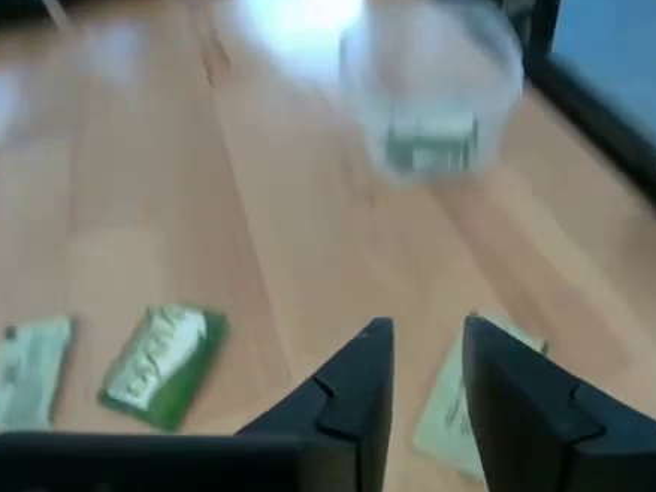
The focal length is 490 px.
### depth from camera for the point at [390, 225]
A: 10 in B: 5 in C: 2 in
A

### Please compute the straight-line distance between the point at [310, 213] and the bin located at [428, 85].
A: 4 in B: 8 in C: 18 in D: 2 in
A

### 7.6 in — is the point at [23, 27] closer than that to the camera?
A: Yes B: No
B

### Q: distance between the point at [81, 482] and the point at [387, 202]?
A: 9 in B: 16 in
A

